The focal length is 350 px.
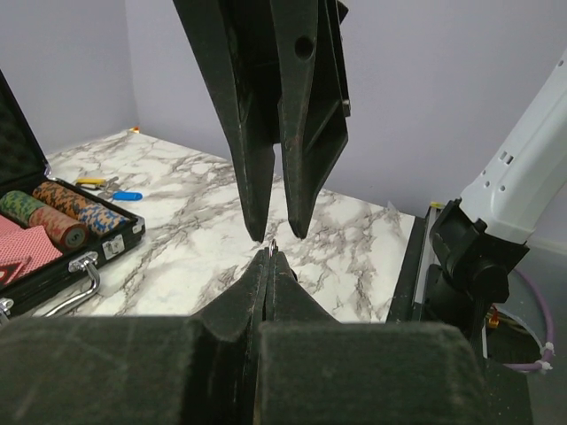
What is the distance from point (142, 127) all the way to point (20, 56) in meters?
0.312

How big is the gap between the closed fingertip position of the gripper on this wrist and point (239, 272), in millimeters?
329

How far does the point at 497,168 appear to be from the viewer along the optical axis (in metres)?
0.334

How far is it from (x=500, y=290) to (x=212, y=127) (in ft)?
2.184

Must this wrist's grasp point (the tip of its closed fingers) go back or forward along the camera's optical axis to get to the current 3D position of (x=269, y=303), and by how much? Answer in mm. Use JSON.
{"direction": "back", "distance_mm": 58}

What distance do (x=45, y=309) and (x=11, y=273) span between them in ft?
0.192

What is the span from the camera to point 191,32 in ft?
0.503

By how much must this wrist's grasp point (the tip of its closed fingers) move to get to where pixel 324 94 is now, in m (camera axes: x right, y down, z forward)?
(0.026, -0.082, 0.028)

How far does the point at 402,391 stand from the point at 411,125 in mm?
664

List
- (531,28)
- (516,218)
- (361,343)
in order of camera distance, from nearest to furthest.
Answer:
(361,343), (516,218), (531,28)

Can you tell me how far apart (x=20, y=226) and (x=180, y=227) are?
0.208 metres

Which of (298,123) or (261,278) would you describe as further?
(298,123)

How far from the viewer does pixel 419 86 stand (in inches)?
23.42

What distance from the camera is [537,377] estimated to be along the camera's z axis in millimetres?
373

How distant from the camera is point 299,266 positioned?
0.493 m

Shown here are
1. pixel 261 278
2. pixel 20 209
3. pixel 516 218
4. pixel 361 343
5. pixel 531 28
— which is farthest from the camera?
pixel 531 28

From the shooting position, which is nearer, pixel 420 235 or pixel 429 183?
pixel 420 235

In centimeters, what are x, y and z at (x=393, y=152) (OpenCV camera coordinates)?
(20.7, -12.3, 66.6)

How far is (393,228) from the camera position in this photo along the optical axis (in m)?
0.606

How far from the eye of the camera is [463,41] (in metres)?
0.540

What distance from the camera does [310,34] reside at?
0.468 ft

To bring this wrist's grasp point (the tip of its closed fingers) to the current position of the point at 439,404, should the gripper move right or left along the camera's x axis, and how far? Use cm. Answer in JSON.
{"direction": "right", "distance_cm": 1.9}

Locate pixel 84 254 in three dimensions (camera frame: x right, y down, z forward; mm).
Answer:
(-238, 45, 407)

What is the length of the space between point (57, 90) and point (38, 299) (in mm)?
496

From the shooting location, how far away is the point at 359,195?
735 mm

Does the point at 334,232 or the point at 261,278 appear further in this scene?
the point at 334,232

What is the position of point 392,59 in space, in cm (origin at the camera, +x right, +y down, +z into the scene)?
(18.4, -27.0, 59.2)
